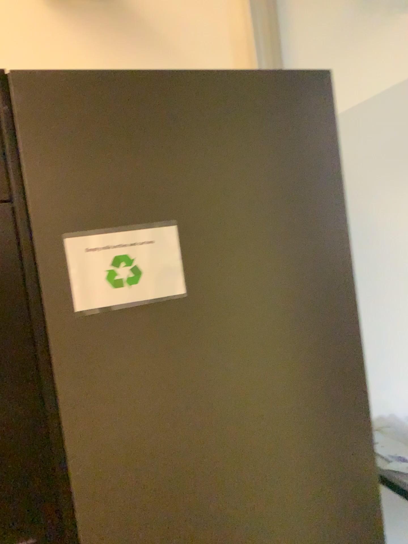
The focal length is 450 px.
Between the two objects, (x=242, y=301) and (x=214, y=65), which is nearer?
(x=242, y=301)

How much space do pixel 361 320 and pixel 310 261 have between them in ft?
2.86

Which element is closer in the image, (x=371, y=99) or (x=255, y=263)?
(x=255, y=263)

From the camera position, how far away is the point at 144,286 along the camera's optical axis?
86 centimetres

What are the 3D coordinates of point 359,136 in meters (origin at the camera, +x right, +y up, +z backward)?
(0.60, 0.50, -1.74)

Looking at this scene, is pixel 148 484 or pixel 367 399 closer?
pixel 148 484

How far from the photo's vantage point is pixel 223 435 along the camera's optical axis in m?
0.92

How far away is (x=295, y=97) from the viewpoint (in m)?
0.97

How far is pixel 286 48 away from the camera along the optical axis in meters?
1.64

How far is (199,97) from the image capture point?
0.90 m

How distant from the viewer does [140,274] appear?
860 mm

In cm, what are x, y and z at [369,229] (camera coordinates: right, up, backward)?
(65, 14, -175)

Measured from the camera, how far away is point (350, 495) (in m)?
1.02

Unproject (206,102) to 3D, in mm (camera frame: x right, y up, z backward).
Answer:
(6, 328, -902)

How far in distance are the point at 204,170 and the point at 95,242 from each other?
259 mm

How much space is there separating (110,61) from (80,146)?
0.74 metres

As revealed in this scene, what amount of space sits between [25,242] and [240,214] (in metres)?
0.42

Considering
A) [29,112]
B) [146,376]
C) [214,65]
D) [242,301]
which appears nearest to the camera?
[29,112]

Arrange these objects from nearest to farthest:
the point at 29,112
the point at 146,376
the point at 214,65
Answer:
1. the point at 29,112
2. the point at 146,376
3. the point at 214,65

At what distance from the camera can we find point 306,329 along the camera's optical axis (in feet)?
3.21

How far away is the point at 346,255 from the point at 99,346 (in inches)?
22.6

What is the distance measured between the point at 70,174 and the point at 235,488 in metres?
0.70

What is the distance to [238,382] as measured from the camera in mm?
925
